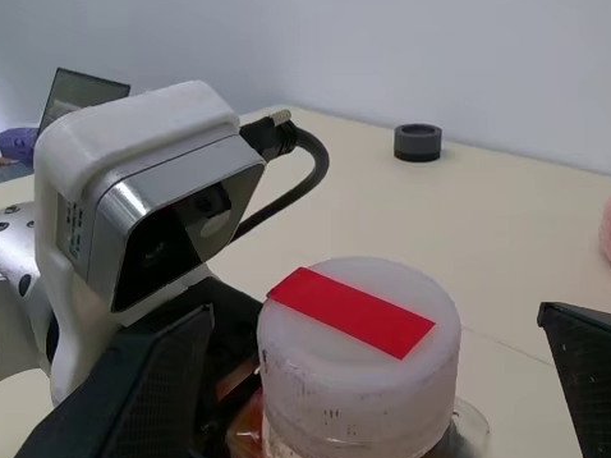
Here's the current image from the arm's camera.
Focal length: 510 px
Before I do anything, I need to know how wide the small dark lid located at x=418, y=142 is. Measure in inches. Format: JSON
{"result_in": 2.3}

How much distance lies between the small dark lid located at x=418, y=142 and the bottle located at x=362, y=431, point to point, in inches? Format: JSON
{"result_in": 23.3}

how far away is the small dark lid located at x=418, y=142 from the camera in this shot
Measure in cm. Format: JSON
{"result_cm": 64.0}

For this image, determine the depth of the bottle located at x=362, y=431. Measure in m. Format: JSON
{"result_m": 0.093}

